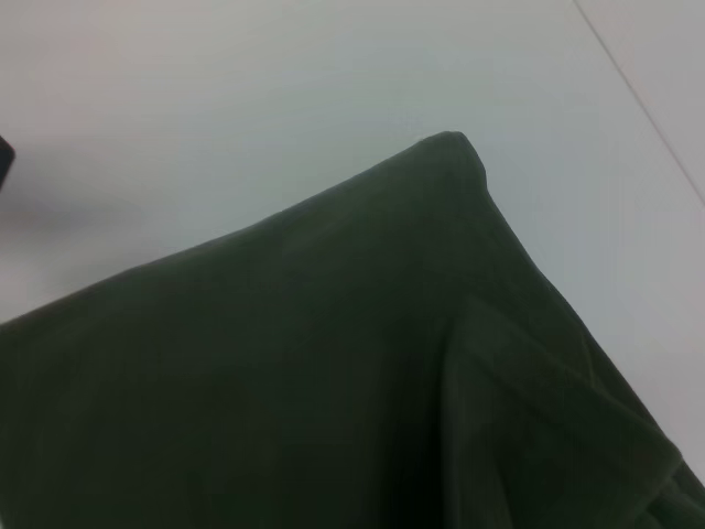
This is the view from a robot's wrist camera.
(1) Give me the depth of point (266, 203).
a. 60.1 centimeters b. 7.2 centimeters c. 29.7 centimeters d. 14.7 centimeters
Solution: c. 29.7 centimeters
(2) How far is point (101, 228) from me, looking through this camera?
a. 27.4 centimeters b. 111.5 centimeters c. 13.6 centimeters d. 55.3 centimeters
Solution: a. 27.4 centimeters
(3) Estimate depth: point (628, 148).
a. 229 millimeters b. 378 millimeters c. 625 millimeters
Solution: b. 378 millimeters
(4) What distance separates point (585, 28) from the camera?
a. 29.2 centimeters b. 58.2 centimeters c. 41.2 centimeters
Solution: c. 41.2 centimeters
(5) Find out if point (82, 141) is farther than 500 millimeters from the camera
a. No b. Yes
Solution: a. No
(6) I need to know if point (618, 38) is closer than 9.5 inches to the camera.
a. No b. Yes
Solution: a. No
